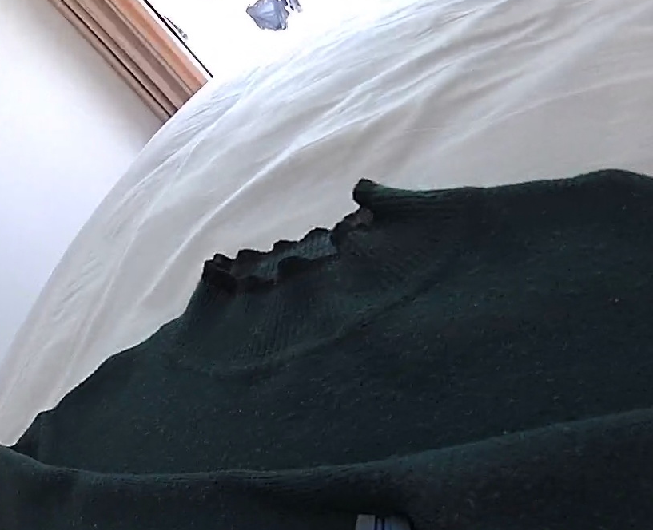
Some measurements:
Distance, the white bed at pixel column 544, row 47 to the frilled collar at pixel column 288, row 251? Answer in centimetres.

22.9 centimetres

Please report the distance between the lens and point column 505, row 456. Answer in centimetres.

11.2 centimetres

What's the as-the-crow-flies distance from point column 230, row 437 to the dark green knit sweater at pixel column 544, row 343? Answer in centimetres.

11.8 centimetres

